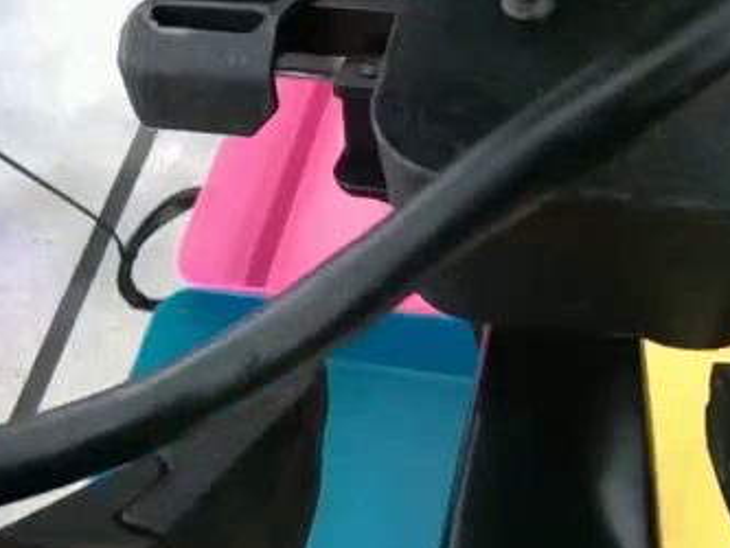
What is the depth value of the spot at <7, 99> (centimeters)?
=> about 218.7 centimeters
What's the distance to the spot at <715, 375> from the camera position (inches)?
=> about 3.9 inches
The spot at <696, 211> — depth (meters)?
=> about 0.062 meters
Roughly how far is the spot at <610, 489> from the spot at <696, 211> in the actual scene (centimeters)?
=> about 4.7 centimeters
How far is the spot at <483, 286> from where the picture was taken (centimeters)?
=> about 8.0 centimeters
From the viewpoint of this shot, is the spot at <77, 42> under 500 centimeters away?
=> yep
